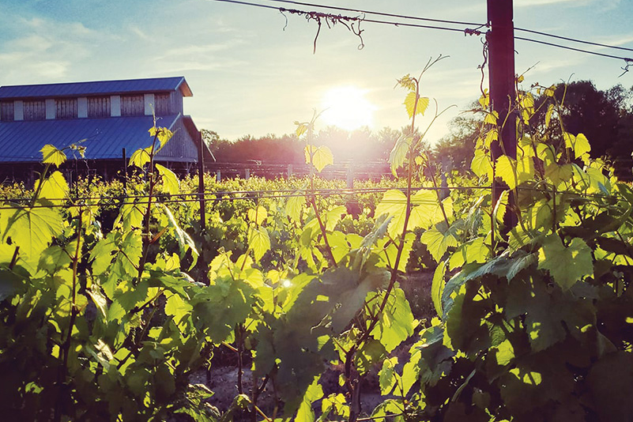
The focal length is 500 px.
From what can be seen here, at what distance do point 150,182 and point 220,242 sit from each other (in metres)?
6.02

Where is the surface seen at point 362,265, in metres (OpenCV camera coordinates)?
(0.14, 0.16, 1.48)

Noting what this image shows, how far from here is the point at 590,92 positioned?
1380 inches

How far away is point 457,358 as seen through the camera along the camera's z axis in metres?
1.73

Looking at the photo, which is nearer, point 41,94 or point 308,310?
point 308,310

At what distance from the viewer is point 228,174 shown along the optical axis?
4067cm

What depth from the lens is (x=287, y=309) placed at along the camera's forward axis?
153cm

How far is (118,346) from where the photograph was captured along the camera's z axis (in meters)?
1.71

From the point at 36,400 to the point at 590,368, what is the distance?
1617 mm

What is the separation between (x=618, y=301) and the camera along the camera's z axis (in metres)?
1.63

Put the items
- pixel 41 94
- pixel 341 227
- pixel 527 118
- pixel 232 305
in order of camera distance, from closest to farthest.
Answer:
pixel 232 305 < pixel 527 118 < pixel 341 227 < pixel 41 94

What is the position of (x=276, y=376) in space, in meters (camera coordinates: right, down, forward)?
(-0.11, 0.47, 1.40)

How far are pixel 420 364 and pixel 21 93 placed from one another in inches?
1702

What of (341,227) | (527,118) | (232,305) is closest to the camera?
(232,305)

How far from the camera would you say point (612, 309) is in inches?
63.1

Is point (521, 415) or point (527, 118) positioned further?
point (527, 118)

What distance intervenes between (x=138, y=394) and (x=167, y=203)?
713 millimetres

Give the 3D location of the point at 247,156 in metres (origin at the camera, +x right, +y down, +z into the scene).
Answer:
(-7.92, -6.31, 57.68)

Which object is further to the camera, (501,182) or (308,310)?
(501,182)

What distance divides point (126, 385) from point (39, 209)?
0.59 m

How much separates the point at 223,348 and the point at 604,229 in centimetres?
375

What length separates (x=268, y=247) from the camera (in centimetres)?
177

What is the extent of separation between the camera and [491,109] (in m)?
2.04
